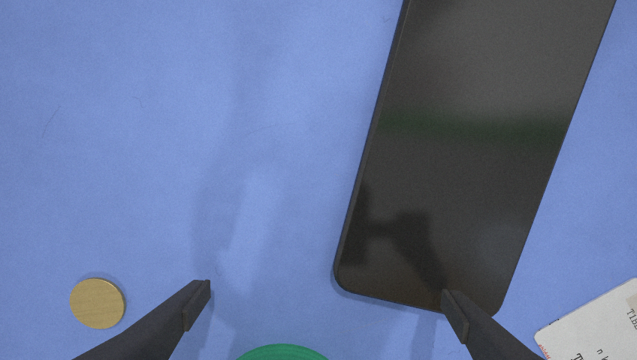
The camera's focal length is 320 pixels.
Prompt: the depth at the spot at pixel [544, 305] (centimetres)? Format: JSON
Response: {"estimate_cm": 15.0}

Prompt: the depth at the phone seen at [463, 145] (centimetres)? Format: JSON
Response: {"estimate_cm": 12.9}

Prompt: the depth at the spot at pixel [74, 244] (centimetres)? Format: JSON
Response: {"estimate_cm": 14.7}

Prompt: the depth at the spot at pixel [585, 211] (centimetres)? Format: JSON
Response: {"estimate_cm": 14.2}

